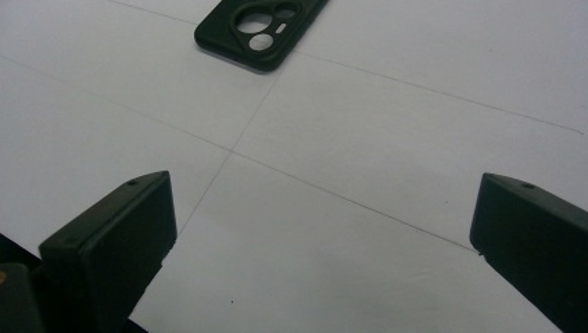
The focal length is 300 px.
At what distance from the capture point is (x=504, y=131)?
182 millimetres

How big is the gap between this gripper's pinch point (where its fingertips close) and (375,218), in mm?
70

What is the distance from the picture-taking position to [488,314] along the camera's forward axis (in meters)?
0.14

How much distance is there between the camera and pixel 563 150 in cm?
17.3

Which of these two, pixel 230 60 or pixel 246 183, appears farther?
pixel 230 60

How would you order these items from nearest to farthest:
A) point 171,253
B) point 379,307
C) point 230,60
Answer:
point 379,307 → point 171,253 → point 230,60

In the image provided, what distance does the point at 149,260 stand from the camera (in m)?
0.08

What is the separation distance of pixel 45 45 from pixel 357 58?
271 millimetres

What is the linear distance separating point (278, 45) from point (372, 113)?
0.274 ft

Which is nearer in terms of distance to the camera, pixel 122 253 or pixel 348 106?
pixel 122 253

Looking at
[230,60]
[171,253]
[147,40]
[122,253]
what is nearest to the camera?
[122,253]

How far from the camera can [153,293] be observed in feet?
0.54

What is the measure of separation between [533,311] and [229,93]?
0.704 ft

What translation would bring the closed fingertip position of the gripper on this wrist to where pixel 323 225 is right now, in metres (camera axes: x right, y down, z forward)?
(0.009, 0.025, 0.058)

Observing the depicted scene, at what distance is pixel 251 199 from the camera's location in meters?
0.18

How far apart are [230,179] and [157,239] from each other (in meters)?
0.11

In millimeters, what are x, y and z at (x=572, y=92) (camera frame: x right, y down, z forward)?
(175, -47, 187)

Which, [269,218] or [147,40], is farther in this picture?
[147,40]

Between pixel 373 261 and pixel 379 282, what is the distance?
0.035 feet

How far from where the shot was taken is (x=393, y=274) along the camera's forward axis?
0.510 feet

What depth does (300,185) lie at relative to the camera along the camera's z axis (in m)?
0.18

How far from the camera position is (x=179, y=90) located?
22.4 cm

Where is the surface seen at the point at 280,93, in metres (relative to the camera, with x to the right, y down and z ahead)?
(-0.008, -0.052, 0.212)

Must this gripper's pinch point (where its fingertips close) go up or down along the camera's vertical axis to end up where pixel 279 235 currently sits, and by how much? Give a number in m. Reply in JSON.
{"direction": "down", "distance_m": 0.030}

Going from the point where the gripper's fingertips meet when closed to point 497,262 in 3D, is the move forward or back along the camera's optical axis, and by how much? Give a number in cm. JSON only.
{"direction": "back", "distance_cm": 2.8}

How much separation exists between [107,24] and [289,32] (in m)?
0.17

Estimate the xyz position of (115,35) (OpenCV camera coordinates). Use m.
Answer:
(-0.153, -0.114, 0.259)
